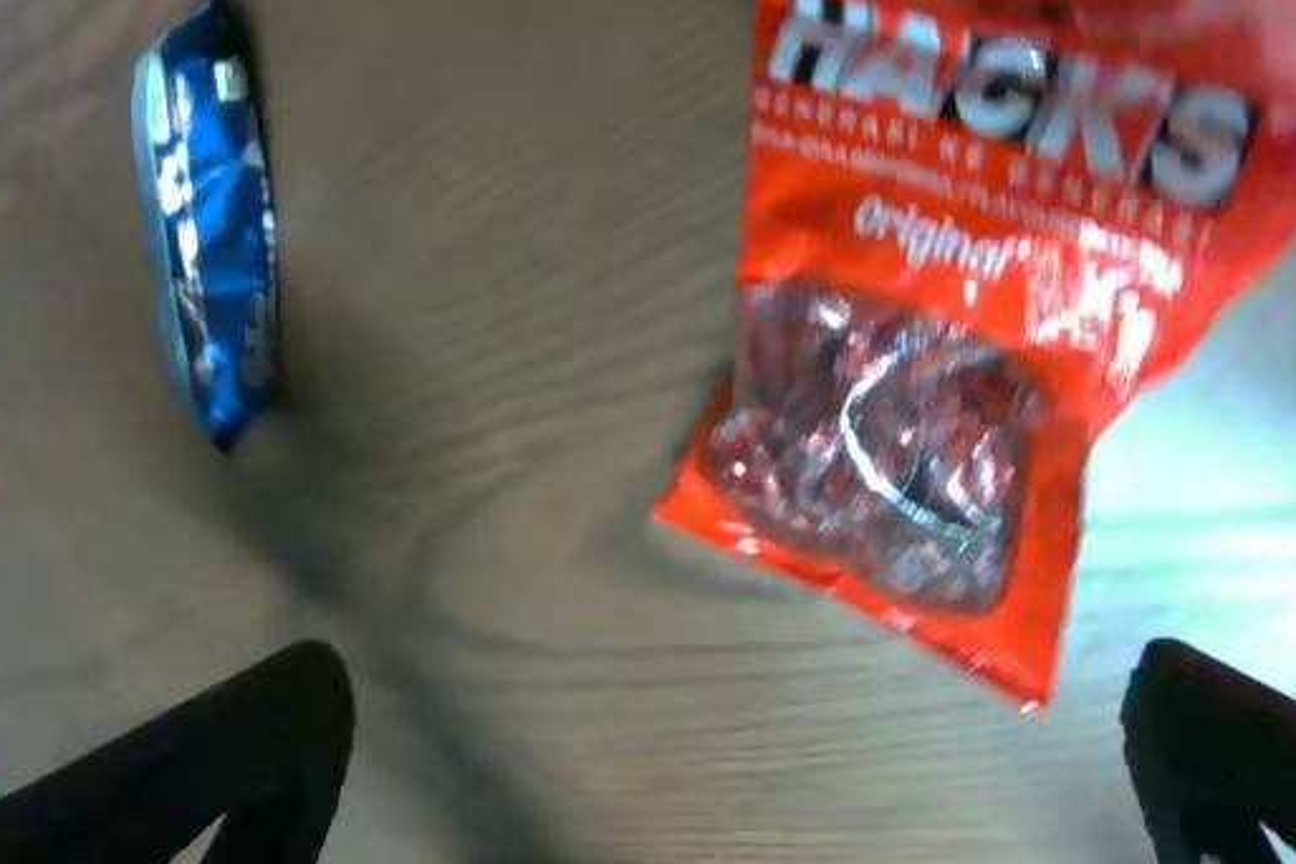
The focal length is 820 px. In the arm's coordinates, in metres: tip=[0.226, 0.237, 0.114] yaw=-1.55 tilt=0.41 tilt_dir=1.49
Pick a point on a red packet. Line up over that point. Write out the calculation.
Red packet: pixel (938, 337)
Going straight down, the gripper lands at: (905, 419)
Gap right in the picture ≈ 0.005 m
Gap up in the picture ≈ 0.019 m
Picture right, in the arm's axes = (cos(yaw), sin(yaw)) = (cos(-1.55), sin(-1.55)) = (0.021, -1.000)
Picture up, in the arm's axes = (-sin(yaw), cos(yaw)) = (1.000, 0.021)
Move = gap right · picture right + gap up · picture up = 0.005 · (0.021, -1.000) + 0.019 · (1.000, 0.021) = (0.019, -0.005) m
Goal = tip + move = (0.226, 0.237) + (0.019, -0.005) = (0.245, 0.232) m
Length of the move = √(0.019² + (-0.005)²) = 0.01965 m
Lined up before moving (within 0.02 m)? 0.01965 < 0.02, so yes
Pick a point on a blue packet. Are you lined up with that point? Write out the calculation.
Blue packet: pixel (205, 210)
Going straight down, the gripper lands at: (905, 419)
Gap right in the picture ≈ -0.224 m
Gap up in the picture ≈ 0.029 m
Picture right, in the arm's axes = (cos(yaw), sin(yaw)) = (cos(-1.55), sin(-1.55)) = (0.021, -1.000)
Picture up, in the arm's axes = (-sin(yaw), cos(yaw)) = (1.000, 0.021)
Move = gap right · picture right + gap up · picture up = -0.224 · (0.021, -1.000) + 0.029 · (1.000, 0.021) = (0.024, 0.225) m
Goal = tip + move = (0.226, 0.237) + (0.024, 0.225) = (0.250, 0.462) m
Length of the move = √(0.024² + 0.225²) = 0.226 m
Lined up (within 0.02 m)? 0.226 ≥ 0.02, so no
